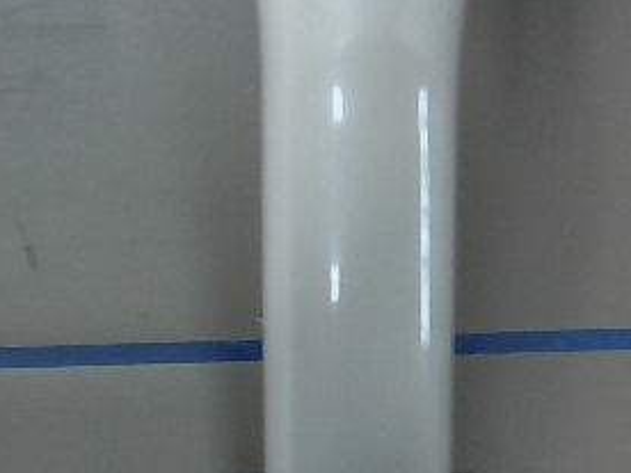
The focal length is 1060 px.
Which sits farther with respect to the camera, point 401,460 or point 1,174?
point 1,174

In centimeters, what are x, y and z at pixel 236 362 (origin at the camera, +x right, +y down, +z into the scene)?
(-3.1, 4.9, 42.0)

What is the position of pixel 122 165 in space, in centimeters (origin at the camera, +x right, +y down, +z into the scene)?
(-7.0, -2.6, 37.9)

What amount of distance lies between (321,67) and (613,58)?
0.878 ft

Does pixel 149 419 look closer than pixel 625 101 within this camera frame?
No

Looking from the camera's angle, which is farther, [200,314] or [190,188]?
[200,314]

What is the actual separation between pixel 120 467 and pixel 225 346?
0.241 feet

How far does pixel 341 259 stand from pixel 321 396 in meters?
0.018

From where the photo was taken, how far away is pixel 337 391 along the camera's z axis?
132mm

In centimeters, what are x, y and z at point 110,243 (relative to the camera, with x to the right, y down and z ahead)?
(-7.6, 0.2, 39.4)

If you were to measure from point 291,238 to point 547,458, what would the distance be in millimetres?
342

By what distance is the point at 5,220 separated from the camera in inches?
15.25

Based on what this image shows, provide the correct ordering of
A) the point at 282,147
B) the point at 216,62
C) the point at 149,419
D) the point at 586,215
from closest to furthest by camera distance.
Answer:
1. the point at 282,147
2. the point at 216,62
3. the point at 586,215
4. the point at 149,419

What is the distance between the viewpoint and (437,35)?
0.407ft

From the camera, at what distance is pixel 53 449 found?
1.430ft

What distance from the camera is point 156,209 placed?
388 millimetres

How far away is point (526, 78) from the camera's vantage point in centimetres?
37.0

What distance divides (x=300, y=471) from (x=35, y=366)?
0.303m

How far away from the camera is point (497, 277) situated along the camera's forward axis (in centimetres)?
40.6

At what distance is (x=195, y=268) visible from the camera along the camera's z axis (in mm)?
400

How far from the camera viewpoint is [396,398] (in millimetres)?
133

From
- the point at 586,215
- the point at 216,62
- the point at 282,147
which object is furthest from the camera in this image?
the point at 586,215
